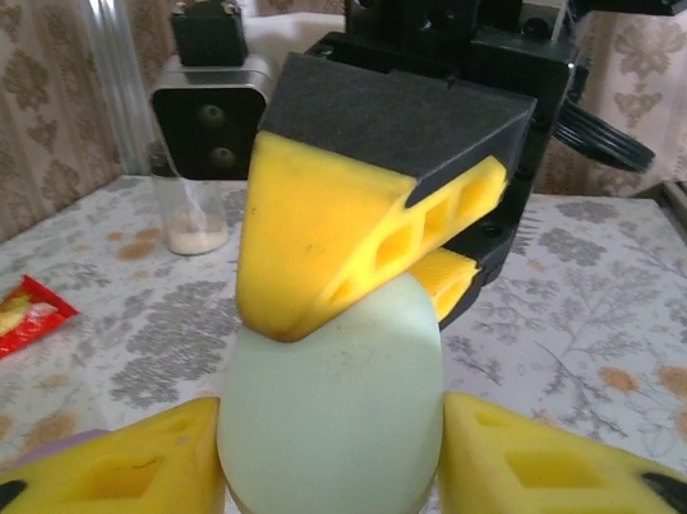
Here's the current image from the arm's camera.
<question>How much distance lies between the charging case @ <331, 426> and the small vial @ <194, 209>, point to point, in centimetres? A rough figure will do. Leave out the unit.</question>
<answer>43</answer>
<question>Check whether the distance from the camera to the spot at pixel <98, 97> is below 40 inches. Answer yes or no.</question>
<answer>Yes</answer>
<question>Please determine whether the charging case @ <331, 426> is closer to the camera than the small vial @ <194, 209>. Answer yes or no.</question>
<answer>Yes</answer>
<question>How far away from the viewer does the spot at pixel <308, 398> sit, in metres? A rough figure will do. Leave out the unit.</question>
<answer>0.09</answer>
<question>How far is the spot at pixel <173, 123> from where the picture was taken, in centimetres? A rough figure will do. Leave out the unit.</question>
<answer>17</answer>
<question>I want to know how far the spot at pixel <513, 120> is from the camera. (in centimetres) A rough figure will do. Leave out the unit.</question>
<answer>10</answer>
